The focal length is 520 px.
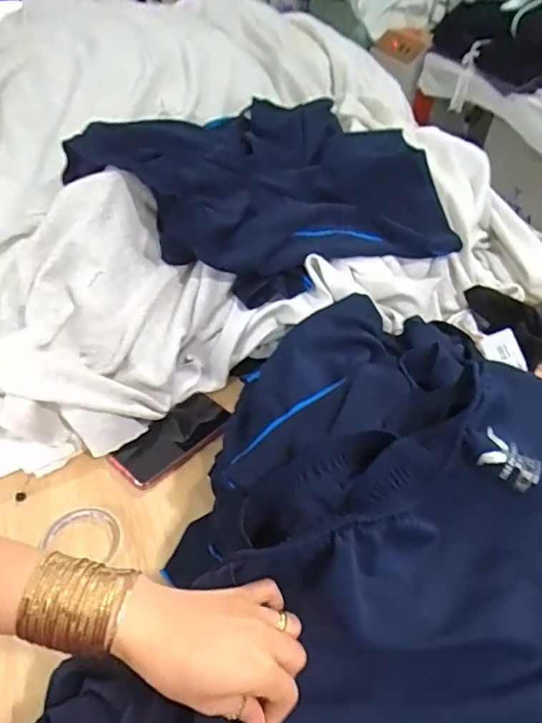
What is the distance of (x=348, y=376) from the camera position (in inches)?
22.26

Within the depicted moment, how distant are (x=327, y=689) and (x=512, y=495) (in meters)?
0.21

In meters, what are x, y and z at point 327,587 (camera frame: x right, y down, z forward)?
(0.041, 0.163, 0.377)

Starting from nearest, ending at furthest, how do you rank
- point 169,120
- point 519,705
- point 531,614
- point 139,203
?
point 519,705, point 531,614, point 139,203, point 169,120

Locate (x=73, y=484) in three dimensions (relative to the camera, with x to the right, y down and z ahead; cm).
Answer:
(-24.9, 15.4, 65.6)

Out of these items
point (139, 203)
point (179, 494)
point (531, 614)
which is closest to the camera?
point (531, 614)

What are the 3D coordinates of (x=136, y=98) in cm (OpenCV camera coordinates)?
(-23.0, -45.2, 89.6)

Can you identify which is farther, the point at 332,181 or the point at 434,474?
the point at 332,181

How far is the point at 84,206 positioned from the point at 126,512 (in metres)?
0.41

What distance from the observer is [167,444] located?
768 millimetres

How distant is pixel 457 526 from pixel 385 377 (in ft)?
0.55

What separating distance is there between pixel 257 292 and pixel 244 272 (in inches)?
1.31

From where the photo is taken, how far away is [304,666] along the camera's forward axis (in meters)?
0.37

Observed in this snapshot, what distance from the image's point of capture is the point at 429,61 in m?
2.08

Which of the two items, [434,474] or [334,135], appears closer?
[434,474]

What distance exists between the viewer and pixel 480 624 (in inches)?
14.61

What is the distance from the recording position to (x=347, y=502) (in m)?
0.42

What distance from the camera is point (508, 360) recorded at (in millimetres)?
501

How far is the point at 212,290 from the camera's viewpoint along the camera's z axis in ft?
2.37

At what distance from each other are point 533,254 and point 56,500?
3.058ft

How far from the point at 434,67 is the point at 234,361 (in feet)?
6.32

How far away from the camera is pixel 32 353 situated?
2.036ft
